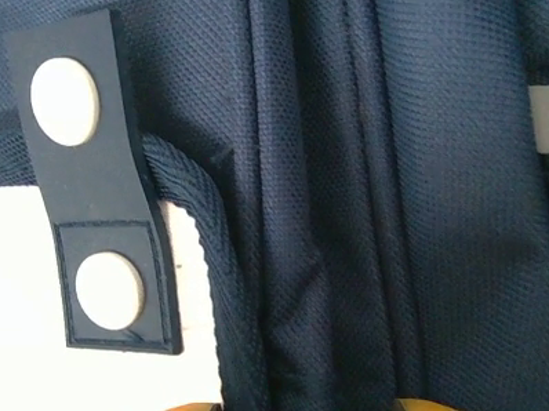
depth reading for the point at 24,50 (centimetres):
9.6
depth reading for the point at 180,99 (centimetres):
9.8
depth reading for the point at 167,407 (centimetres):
9.8
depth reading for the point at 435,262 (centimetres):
9.0
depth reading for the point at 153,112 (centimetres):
10.1
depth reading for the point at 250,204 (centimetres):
8.8
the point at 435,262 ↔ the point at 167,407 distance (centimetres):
5.5
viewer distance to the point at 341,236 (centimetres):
9.4
